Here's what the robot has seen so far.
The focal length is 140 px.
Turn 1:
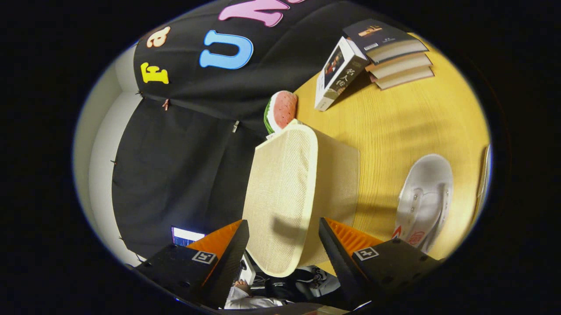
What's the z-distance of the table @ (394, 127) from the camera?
8.5 in
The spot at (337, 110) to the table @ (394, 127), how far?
8.1 in
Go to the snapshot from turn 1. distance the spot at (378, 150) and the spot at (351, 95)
8.4 in
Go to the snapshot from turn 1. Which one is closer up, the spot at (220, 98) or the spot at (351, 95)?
The spot at (351, 95)
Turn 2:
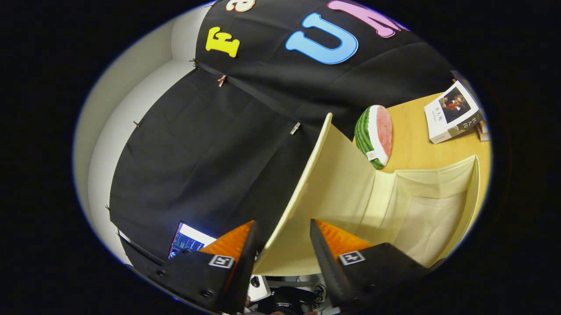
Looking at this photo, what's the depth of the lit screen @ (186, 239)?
21.9 in
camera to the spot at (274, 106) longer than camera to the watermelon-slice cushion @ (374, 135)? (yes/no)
Yes
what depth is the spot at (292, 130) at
40.9 in
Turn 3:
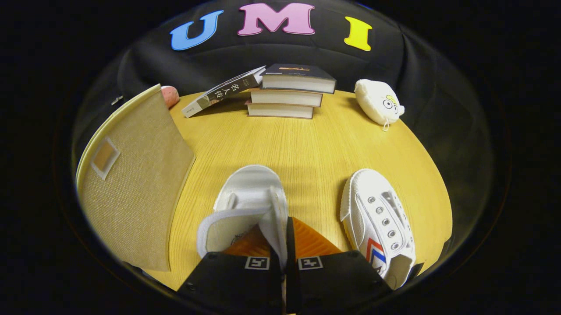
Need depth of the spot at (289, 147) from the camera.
10.5 in
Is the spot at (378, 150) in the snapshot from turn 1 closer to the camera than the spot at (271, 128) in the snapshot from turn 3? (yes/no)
Yes
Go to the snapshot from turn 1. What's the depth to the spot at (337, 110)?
15.2 in
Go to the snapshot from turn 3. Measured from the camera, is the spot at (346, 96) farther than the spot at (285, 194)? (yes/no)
Yes
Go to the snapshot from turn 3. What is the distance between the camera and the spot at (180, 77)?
18.1 in
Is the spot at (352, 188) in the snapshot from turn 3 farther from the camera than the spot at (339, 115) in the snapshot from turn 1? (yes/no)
No
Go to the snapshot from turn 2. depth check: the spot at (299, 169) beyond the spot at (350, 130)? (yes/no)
Yes
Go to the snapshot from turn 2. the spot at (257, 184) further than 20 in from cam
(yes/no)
Yes
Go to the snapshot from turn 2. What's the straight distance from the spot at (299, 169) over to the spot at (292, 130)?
13.0 in
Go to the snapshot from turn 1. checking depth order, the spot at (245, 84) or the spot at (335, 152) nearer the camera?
The spot at (335, 152)
